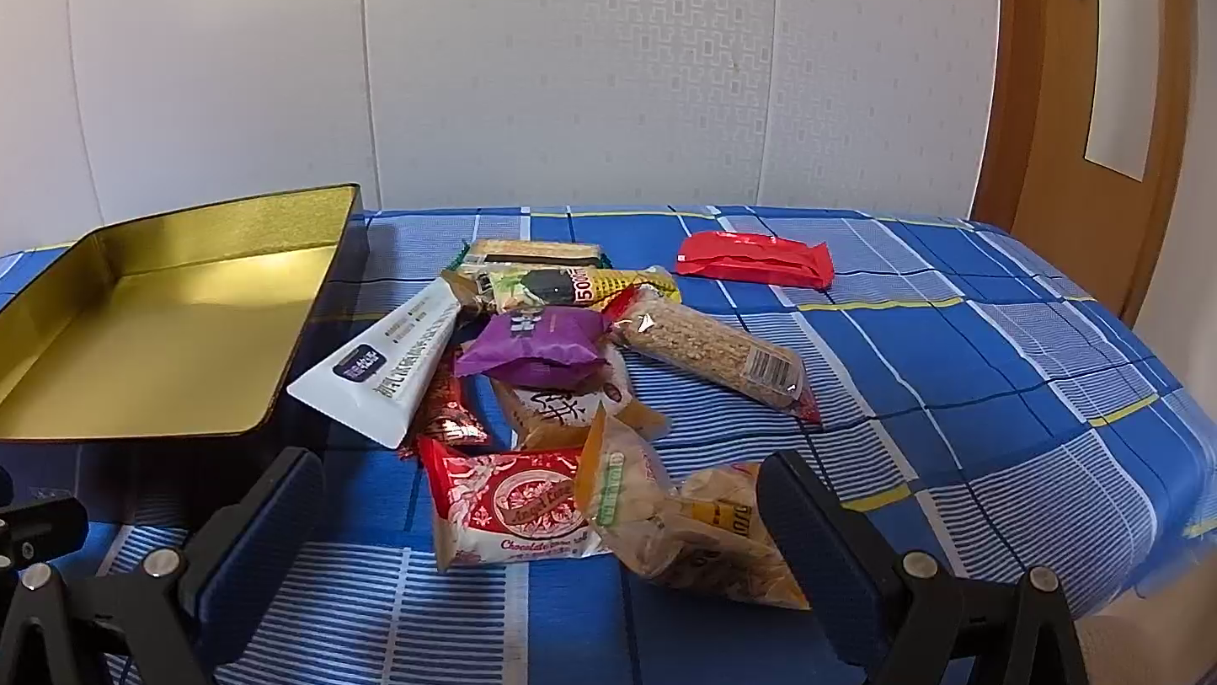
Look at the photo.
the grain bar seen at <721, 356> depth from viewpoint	22.5 centimeters
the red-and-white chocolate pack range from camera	16.4 centimeters
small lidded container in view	No
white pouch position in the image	<384, 377>
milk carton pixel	Not in this picture
